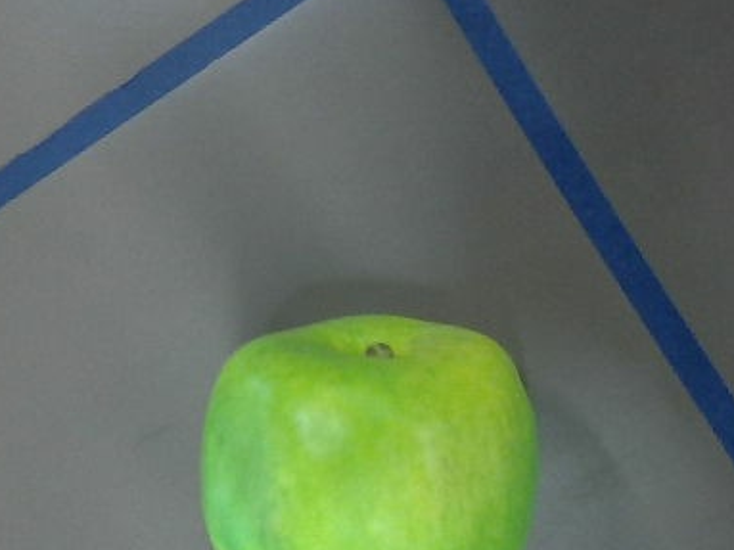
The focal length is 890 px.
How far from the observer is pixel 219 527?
0.659 ft

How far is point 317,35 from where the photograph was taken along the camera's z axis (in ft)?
0.826

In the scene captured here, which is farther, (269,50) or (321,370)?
(269,50)

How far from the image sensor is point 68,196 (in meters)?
0.263

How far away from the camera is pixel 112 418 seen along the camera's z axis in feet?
0.864

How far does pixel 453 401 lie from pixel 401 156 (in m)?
0.084

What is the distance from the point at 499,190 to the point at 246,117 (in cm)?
7.4

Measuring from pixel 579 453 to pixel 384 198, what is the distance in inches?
3.56

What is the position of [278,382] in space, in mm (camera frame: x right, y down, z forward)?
(-19, 24, 196)

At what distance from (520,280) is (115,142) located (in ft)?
0.396

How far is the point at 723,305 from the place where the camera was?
0.238m

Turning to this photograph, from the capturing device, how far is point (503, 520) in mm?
191

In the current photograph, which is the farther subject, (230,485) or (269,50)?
(269,50)

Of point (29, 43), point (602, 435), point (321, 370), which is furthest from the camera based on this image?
point (29, 43)

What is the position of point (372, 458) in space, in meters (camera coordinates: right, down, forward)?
(0.001, 0.039, 0.185)

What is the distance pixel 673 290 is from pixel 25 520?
19.9 cm

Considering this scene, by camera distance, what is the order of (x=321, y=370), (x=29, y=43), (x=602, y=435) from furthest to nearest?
1. (x=29, y=43)
2. (x=602, y=435)
3. (x=321, y=370)

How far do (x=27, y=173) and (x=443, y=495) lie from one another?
15.7 cm

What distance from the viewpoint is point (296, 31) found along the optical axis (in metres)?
0.253

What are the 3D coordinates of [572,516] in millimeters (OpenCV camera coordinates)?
(58, 68, 245)

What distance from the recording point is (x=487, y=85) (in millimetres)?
246

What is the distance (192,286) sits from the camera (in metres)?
0.259
